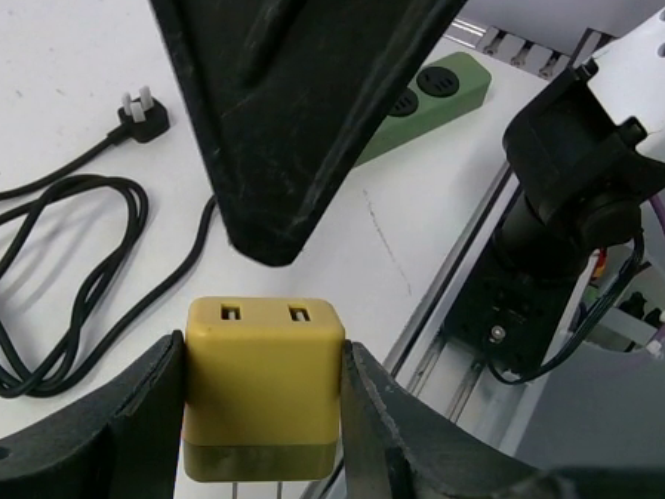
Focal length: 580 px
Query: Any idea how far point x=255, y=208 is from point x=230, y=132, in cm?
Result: 1.4 cm
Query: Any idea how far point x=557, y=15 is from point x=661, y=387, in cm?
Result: 39.3 cm
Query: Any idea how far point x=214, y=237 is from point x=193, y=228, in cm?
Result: 1.8 cm
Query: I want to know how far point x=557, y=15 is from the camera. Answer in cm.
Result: 61.6 cm
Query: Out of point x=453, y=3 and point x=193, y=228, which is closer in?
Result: Point x=453, y=3
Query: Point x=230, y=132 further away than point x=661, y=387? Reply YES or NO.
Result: NO
